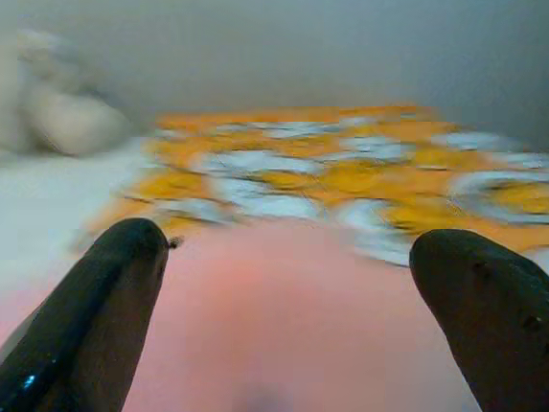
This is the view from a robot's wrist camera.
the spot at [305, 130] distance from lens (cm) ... 100.2
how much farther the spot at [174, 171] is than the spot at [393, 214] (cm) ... 21.3
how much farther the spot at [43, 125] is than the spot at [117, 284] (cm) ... 86.8
